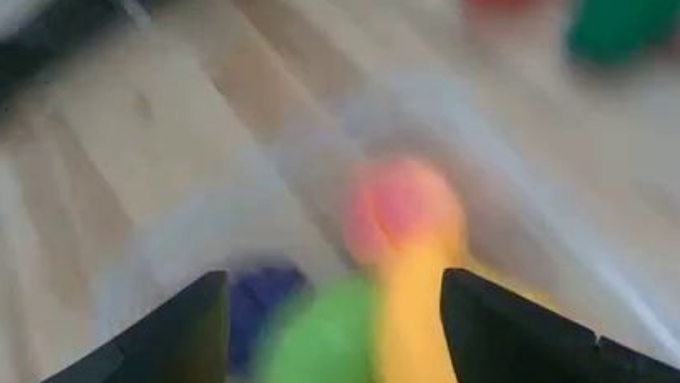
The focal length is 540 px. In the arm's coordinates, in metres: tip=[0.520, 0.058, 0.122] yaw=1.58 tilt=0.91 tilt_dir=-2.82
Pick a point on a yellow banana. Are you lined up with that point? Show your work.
Yellow banana: at (413, 352)
Where the gripper would land if lowered straight down: (406, 362)
Error right in the picture ≈ 0.003 m
Error up in the picture ≈ 0.003 m
Picture right, in the arm's axes = (cos(yaw), sin(yaw)) = (cos(1.58), sin(1.58)) = (-0.009, 1.000)
Picture up, in the arm's axes = (-sin(yaw), cos(yaw)) = (-1.000, -0.009)
Move = error right × picture right + error up × picture up = 0.003 × (-0.009, 1.000) + 0.003 × (-1.000, -0.009) = (-0.003, 0.003) m
Target = tip + move = (0.520, 0.058) + (-0.003, 0.003) = (0.517, 0.061) m
Distance to move = √((-0.003)² + 0.003²) = 0.004 m
Lined up (within 0.02 m)? 0.004 < 0.02, so yes
